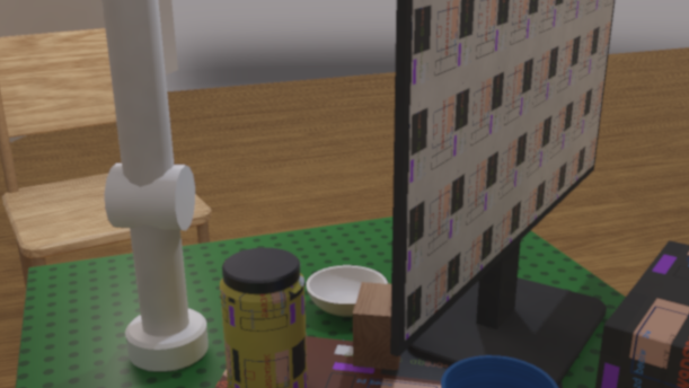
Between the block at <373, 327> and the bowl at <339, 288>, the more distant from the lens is the bowl.
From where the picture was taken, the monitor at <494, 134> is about 70.6cm away.
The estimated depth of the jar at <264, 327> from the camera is 69.5cm.
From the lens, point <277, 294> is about 69.2cm away.
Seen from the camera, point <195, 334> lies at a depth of 80.8cm.
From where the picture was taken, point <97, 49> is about 194.9cm away.
